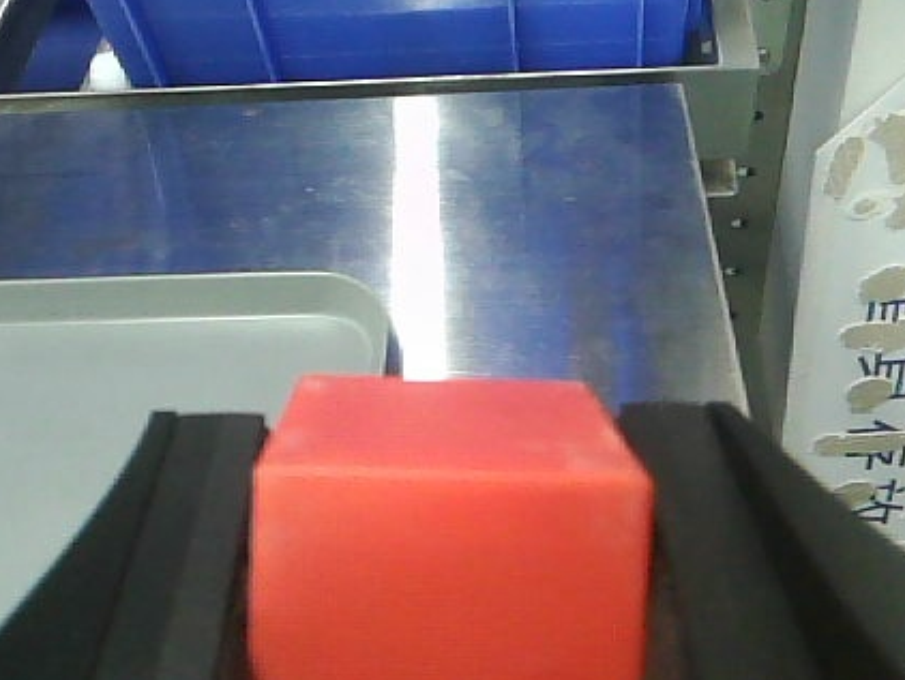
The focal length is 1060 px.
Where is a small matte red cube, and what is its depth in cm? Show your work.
Location: (442, 520)
Endpoints: (251, 559), (650, 559)
Apparent span = 650 - 251 = 399 px
Actual span ≈ 3.3 cm
Depth = focal length × actual span / apparent span = 1060 × 3.3 / 399 = 8.8 cm
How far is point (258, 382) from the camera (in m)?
0.41
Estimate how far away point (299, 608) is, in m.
0.09
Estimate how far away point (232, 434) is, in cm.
10.2
